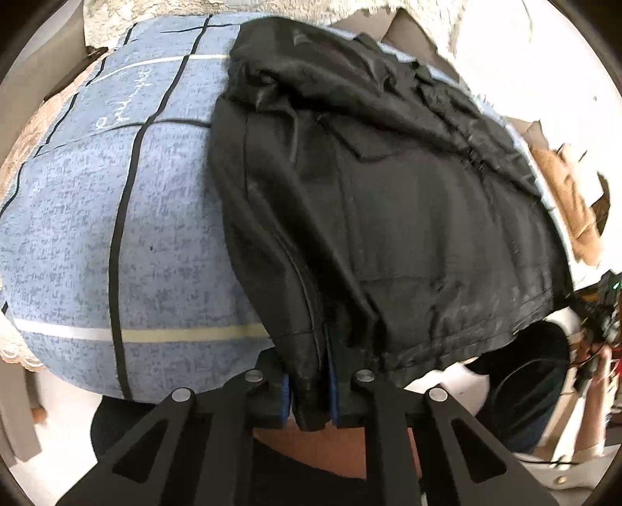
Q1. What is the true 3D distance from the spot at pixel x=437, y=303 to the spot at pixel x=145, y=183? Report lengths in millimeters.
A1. 216

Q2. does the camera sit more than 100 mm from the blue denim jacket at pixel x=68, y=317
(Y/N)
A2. Can't see any blue denim jacket.

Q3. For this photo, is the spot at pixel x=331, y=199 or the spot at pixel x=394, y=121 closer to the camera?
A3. spot at pixel x=331, y=199

